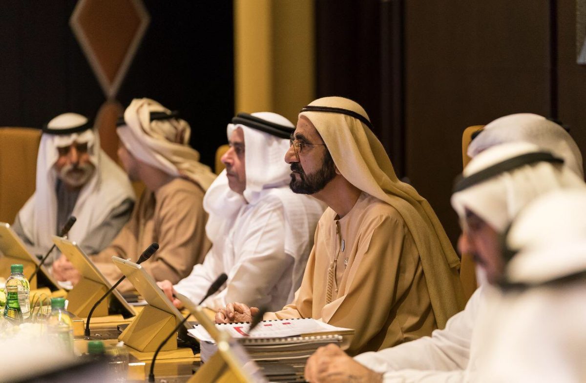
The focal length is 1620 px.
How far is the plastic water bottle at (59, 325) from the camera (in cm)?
462.1
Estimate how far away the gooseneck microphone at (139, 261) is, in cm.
573.0
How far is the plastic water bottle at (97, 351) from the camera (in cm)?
427.0
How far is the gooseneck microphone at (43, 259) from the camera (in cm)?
720.7
